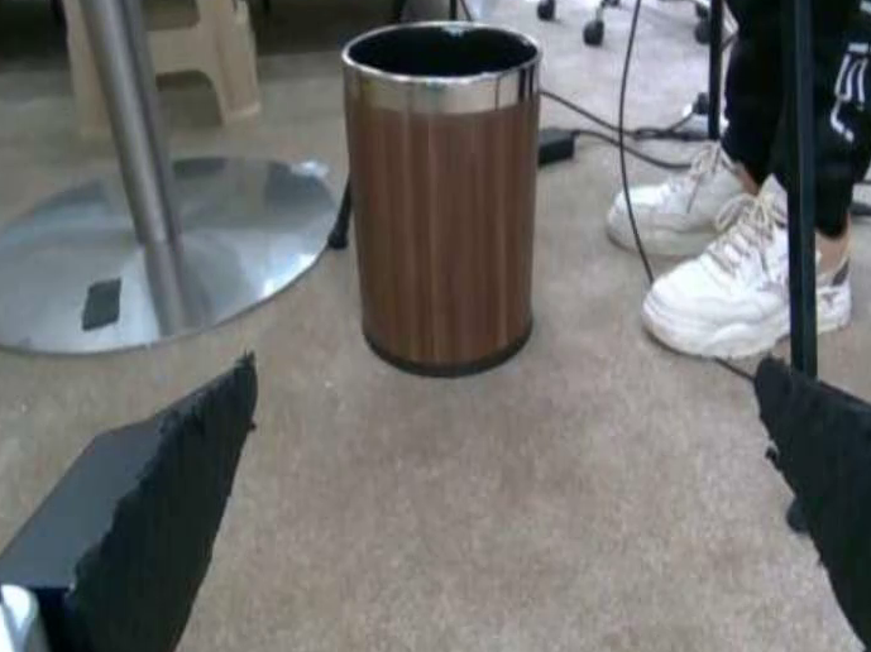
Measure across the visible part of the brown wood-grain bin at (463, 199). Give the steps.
Actual size ≈ 20.7 cm
Edges: (353, 199), (535, 199)
Apparent size = 535 − 353 = 182 px
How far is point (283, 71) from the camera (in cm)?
174.8
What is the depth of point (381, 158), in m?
0.651
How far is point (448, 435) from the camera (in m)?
0.667
